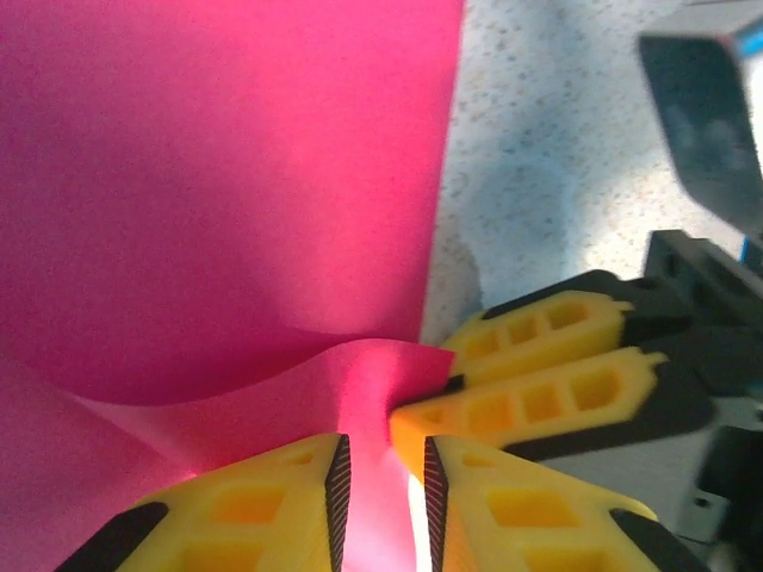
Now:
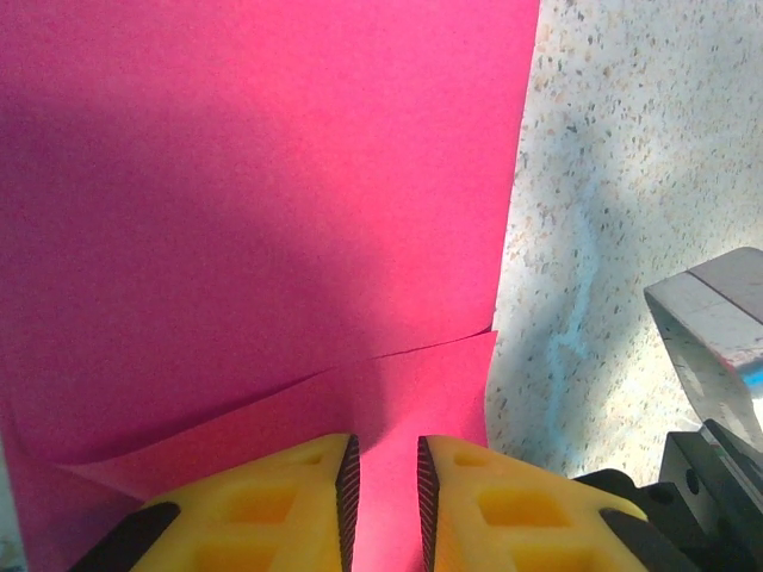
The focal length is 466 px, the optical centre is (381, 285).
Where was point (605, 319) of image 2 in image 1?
hidden
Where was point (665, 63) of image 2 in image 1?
[599, 91]
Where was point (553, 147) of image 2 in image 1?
[492, 167]
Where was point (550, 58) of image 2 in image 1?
[484, 94]
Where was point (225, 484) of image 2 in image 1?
on the gripper
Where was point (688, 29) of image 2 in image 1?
[619, 61]
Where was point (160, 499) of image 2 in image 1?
on the gripper
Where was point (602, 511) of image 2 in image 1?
on the gripper
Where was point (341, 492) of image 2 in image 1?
on the gripper
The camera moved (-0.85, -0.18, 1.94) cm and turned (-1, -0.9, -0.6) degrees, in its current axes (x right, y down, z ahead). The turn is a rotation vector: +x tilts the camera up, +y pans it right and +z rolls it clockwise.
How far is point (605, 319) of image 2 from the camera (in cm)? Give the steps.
In image 1: hidden, so can't triangulate
Estimated depth ≈ 17.1 cm
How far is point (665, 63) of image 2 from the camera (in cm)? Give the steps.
In image 1: (599, 91)
Lens distortion: small
With the camera's turn undone = (599, 91) rotated by (1, 0.9, 0.6) degrees = (612, 82)
Parallax in x = 612 − 665 = -53 px
Pixels from centre = 612 − 381 = 231 px
Depth = (focal length × move right − pixels from centre × move ahead) ÷ parallax = (466 × (-0.85) − 231 × 1.94) ÷ (-53) = (-396.1 − 448.14) ÷ (-53) = -844.24 ÷ (-53) = 15.9 cm
